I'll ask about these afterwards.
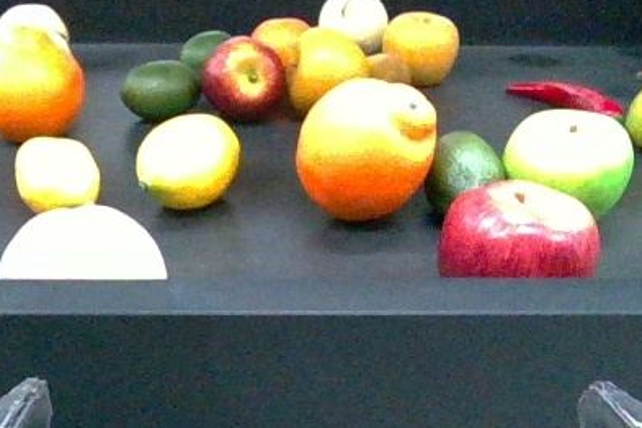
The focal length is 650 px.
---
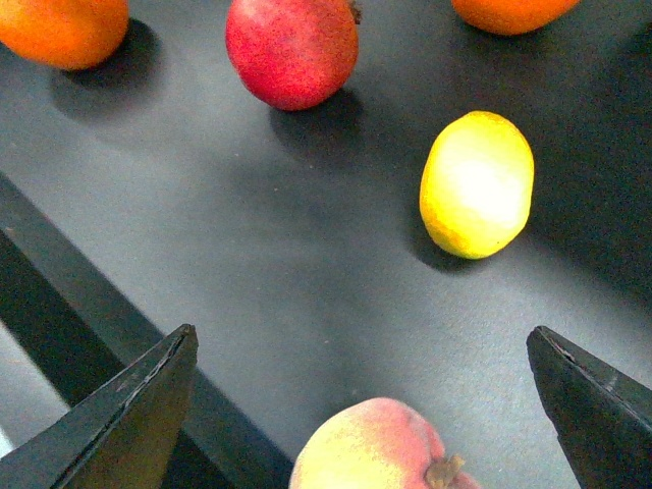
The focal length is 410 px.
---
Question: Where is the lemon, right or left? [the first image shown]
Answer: left

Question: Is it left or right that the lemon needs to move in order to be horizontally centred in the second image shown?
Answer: left

